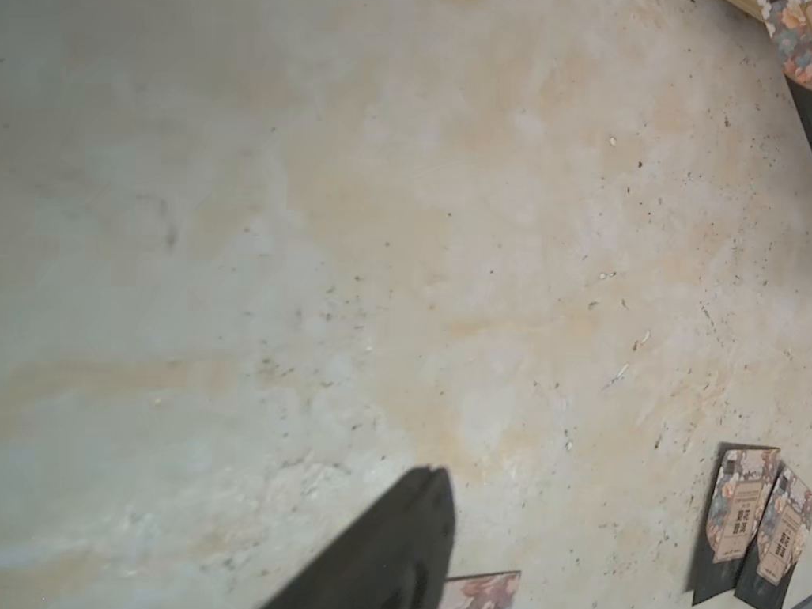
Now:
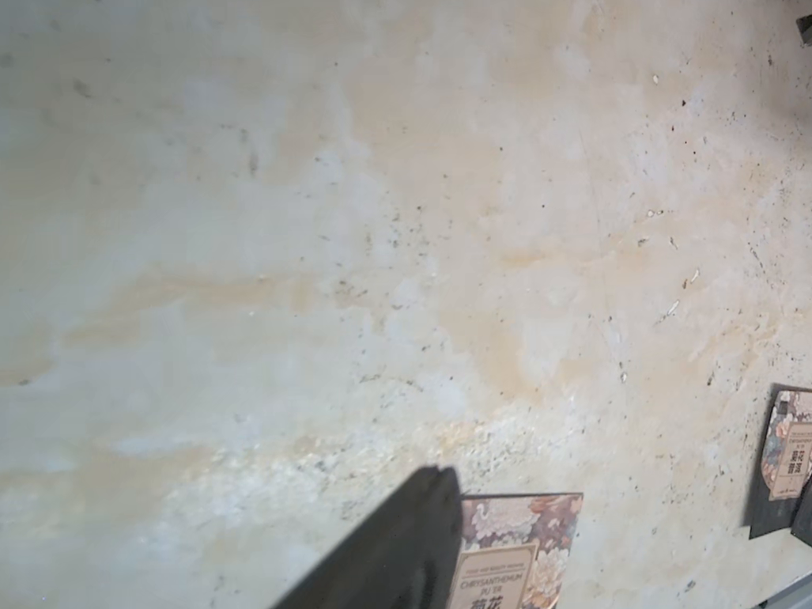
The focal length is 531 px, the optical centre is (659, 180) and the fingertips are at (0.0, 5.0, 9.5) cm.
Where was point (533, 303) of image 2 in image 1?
[476, 373]
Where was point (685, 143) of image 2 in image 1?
[640, 204]
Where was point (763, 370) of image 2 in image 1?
[711, 429]
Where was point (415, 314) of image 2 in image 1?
[346, 391]
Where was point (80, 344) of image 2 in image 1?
out of view
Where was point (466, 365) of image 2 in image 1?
[399, 443]
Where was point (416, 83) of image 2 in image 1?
[360, 148]
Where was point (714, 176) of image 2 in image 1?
[668, 237]
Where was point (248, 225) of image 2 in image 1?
[162, 303]
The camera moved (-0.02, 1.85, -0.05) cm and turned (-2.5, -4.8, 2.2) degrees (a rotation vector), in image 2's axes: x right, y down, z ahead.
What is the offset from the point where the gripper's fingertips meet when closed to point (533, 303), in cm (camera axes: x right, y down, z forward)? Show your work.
In image 1: (476, 373)
Lens distortion: small, but non-square pixels can throw off triangulation
Depth ≈ 23.4 cm
Right of the camera ≈ -5.6 cm
Down from the camera ≈ 5.1 cm
From the fingertips = (right, down, depth) - fingertips = (-5.6, 5.1, 23.4) - (0.0, 5.0, 9.5) = (-5.6, 0.1, 13.9) cm
Is that point where the fingertips would close? no
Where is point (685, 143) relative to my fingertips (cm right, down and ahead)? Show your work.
In image 1: (640, 204)
Lens distortion: small, but non-square pixels can throw off triangulation
Depth ≈ 28.5 cm
Right of the camera = (x - centre x) * depth / focal length = (685 - 659) * 28.5 / 531 = 1.4 cm
Down from the camera = (y - centre y) * depth / focal length = (143 - 180) * 28.5 / 531 = -2.0 cm
From the fingertips = (right, down, depth) - fingertips = (1.4, -2.0, 28.5) - (0.0, 5.0, 9.5) = (1.4, -7.0, 19.0) cm
Is that point where the fingertips would close? no
